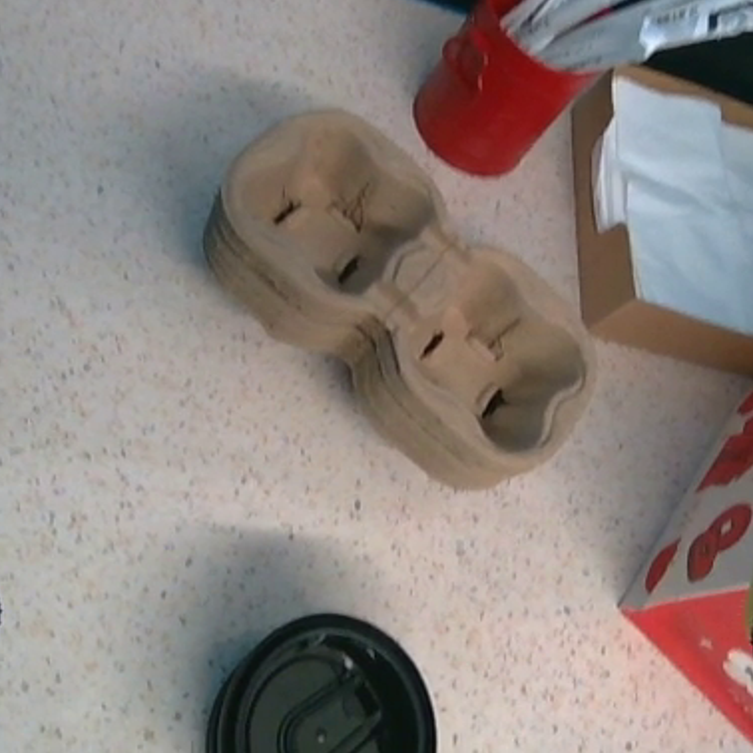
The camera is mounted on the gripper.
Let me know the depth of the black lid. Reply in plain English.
Somewhere near 33.6 cm.
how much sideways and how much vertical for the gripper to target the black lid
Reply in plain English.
Roughly 1.5 cm to the left and 23.7 cm down.
